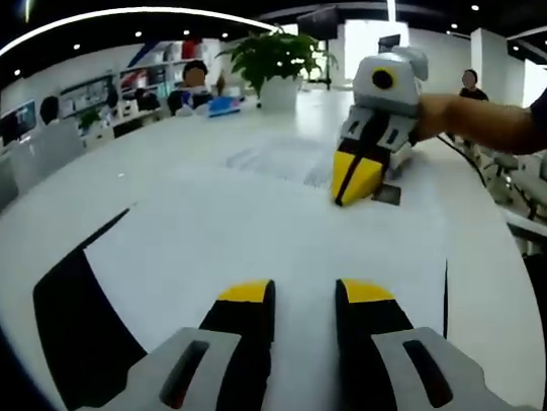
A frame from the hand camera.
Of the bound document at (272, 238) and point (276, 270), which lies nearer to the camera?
point (276, 270)

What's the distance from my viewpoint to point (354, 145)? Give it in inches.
~7.4 in

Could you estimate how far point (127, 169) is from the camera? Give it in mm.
~346 mm

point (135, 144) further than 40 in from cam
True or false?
false

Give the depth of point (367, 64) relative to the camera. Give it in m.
~0.167 m

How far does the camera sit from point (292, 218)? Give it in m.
~0.174 m

